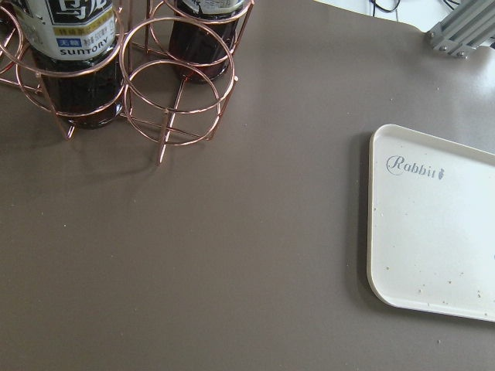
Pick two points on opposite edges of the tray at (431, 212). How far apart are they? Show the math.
Actual span ~ 22.1 cm
Edges: (430, 312), (434, 137)
Apparent span = sqrt((434 - 430)**2 + (312 - 137)**2) = 175 px
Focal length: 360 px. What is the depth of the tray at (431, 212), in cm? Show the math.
Distance = focal length * actual span / apparent span = 360 * 22.1 / 175 = 45.5 cm
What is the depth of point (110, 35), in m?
0.262
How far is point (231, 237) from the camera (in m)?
0.365
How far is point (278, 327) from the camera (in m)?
0.352
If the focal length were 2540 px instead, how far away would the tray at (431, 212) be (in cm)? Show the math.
Distance = focal length * actual span / apparent span = 2540 * 22.1 / 175 = 320.8 cm
